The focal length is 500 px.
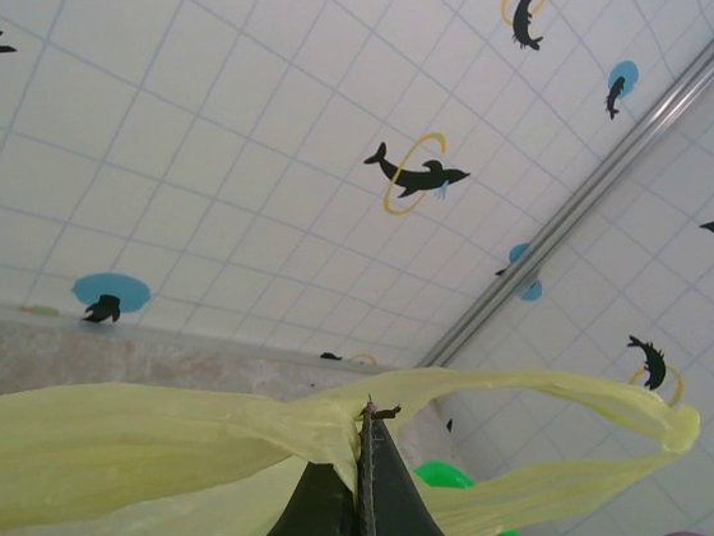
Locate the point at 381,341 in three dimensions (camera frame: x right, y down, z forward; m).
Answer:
(0.045, 0.134, 0.913)

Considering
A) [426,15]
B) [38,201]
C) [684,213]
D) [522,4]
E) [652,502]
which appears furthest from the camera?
[684,213]

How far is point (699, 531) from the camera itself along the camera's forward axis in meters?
0.67

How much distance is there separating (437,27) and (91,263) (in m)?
0.48

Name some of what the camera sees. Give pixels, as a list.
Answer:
- gathered film (131, 452)

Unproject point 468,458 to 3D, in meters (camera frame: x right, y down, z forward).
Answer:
(0.207, 0.354, 0.929)

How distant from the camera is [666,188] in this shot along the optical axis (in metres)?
0.80

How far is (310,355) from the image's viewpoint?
0.84m

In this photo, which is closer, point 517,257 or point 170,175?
point 170,175

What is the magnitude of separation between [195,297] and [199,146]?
8.60 inches

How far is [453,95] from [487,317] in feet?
1.53

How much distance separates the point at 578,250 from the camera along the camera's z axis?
2.881 feet

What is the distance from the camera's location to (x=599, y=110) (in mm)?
768

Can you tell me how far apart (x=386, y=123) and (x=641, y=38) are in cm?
40.8

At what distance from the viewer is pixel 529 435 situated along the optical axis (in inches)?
33.88

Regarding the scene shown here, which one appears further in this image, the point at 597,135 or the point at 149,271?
the point at 597,135

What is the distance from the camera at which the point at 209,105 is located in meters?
0.51

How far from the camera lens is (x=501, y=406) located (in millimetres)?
909
